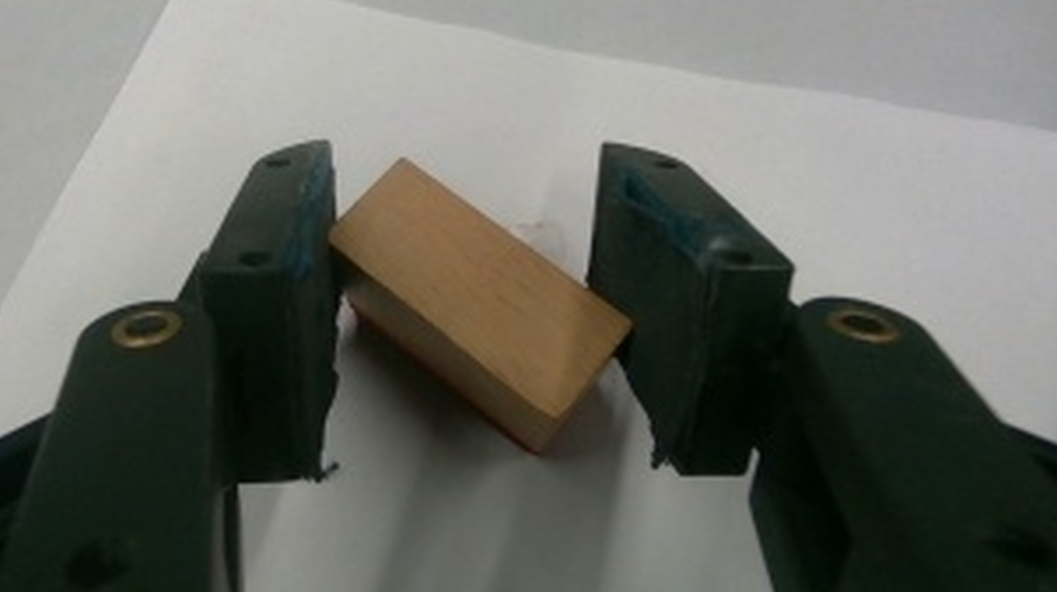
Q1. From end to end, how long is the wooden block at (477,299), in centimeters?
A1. 3.3 cm

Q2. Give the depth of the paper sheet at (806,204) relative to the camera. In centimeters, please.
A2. 11.7 cm

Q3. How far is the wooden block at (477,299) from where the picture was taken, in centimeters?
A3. 8.5 cm

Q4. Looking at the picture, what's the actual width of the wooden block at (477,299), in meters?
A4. 0.018 m

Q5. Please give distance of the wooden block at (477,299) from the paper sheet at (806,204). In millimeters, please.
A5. 63 mm

